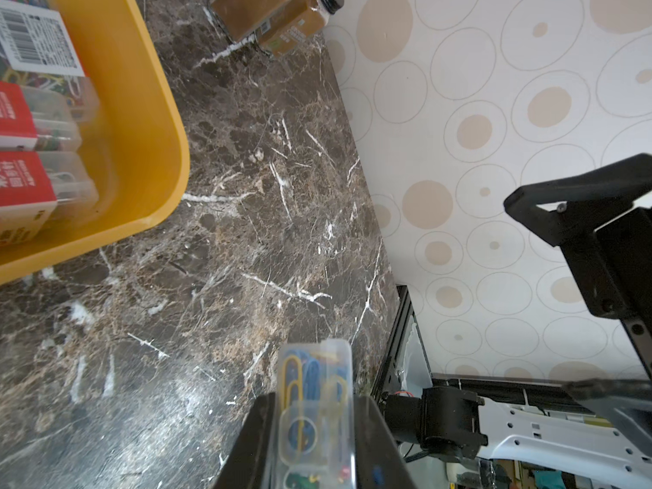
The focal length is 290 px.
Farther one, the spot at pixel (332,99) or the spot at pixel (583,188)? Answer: The spot at pixel (332,99)
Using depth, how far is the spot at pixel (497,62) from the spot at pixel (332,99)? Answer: 11.2 inches
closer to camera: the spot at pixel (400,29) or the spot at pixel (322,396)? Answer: The spot at pixel (322,396)
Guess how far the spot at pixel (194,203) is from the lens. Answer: 9.7 inches
